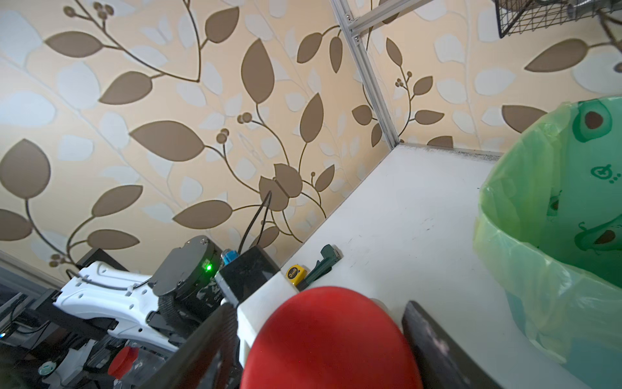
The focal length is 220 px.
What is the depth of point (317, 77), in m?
0.704
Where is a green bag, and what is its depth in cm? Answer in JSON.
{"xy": [571, 237], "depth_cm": 31.8}
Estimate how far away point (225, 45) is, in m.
0.571
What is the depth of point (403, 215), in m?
0.610
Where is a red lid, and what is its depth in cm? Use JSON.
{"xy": [329, 341], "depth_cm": 7.7}
